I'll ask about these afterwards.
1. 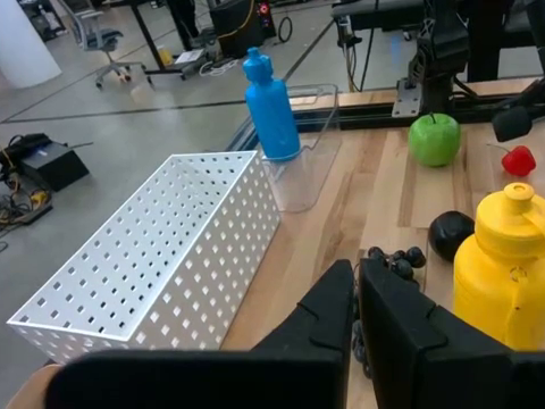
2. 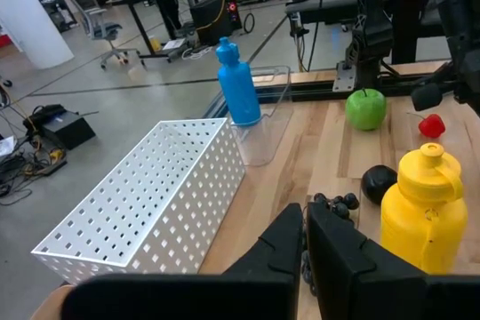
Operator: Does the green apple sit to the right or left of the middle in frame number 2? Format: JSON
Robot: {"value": "right"}
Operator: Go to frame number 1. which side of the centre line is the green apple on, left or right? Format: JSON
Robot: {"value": "right"}
